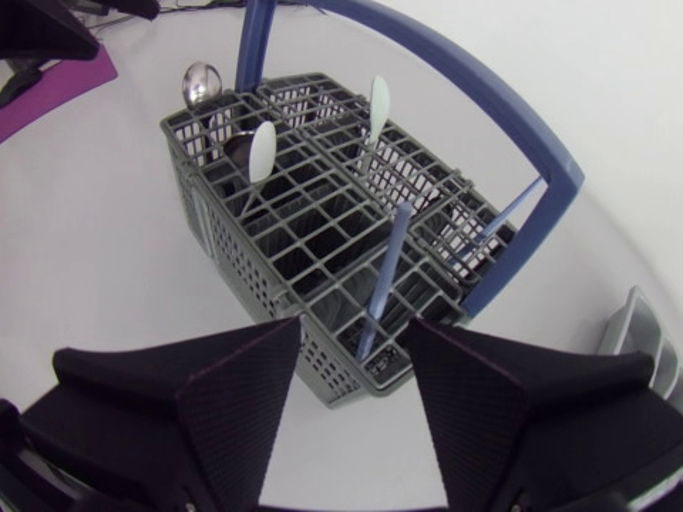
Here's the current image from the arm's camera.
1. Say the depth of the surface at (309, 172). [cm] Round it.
19 cm.
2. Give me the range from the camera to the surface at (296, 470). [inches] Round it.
8 in.
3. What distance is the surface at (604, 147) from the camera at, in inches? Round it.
16 in.
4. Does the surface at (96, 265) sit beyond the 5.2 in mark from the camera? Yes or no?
Yes.
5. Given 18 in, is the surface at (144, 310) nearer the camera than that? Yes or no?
Yes.
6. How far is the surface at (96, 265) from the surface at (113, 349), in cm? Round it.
8 cm.
